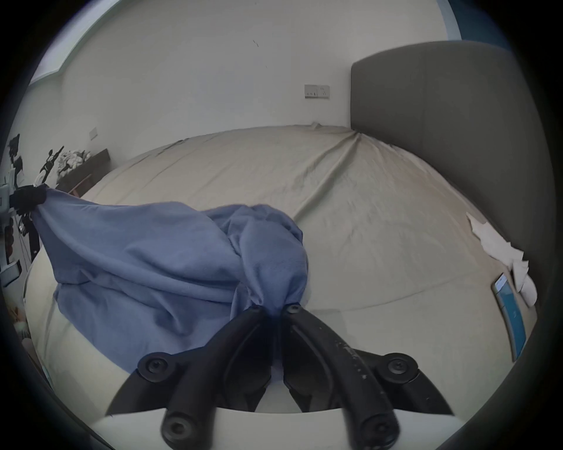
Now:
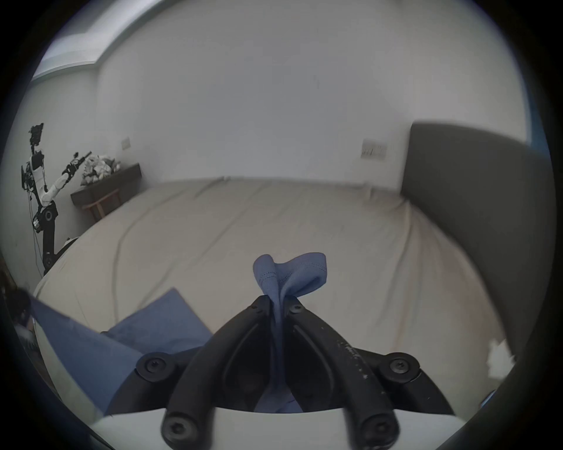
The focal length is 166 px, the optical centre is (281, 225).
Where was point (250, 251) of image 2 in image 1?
[192, 166]
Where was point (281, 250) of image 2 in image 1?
[217, 161]
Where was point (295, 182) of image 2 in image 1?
[245, 130]
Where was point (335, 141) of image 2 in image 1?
[278, 89]
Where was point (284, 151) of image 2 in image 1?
[233, 105]
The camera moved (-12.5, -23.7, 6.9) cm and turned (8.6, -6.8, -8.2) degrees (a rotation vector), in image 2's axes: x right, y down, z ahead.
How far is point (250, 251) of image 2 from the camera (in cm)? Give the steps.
Match in image 1: (192, 166)
Lens distortion: too large to triangulate
Depth: about 48.9 cm
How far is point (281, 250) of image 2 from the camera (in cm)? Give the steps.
Match in image 1: (217, 161)
Lens distortion: too large to triangulate
Depth: about 49.4 cm
